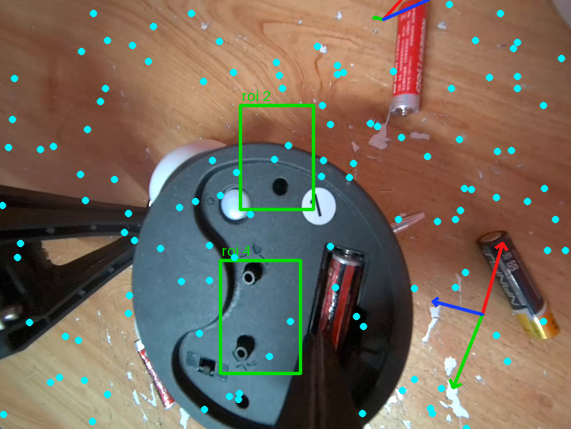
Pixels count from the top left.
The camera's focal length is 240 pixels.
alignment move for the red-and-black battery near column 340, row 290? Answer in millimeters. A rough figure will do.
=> 8 millimetres to the right and 22 millimetres up
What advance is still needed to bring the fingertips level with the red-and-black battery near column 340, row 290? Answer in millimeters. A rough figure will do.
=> approx. 6 millimetres
